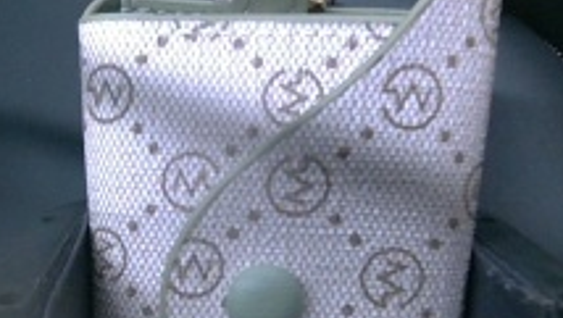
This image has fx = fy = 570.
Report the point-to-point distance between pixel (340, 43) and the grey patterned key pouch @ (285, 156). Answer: 1.6 cm
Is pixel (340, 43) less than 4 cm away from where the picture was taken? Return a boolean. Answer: false
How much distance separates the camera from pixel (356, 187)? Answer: 7.6 cm
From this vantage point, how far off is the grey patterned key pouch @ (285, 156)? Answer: 7.5 cm
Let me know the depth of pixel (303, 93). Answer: 7.5 cm
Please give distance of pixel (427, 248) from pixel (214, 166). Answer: 3.0 cm
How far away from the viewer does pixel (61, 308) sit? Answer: 7.0 cm
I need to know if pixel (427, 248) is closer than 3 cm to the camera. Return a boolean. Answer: false
